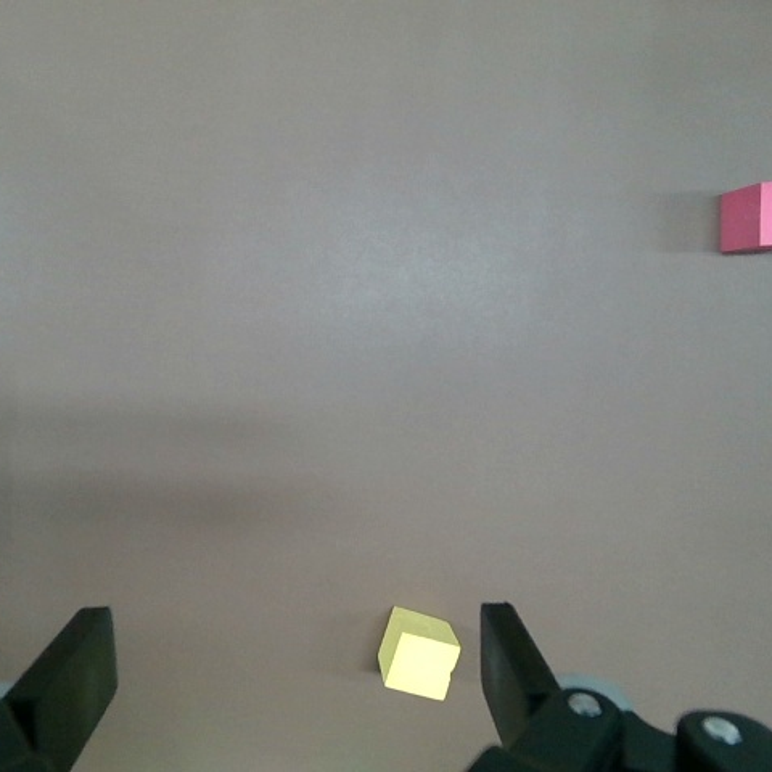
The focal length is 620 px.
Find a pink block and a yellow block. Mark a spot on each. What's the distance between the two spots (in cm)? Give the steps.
Pink block: at (771, 216), depth ≈ 58.5 cm
Yellow block: at (418, 655), depth ≈ 61.0 cm
Offset in the image plane ≈ 54.0 cm
Depth offset = 61.0 − 58.5 = 2.5 cm
Distance = √(offset in the image plane² + depth offset²) = √(54.0² + 2.5²) = 54.1 cm
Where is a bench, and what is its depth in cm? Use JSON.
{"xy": [304, 242], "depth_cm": 62.1}
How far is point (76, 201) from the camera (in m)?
0.607
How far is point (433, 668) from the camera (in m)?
0.612
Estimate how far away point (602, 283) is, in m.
0.639
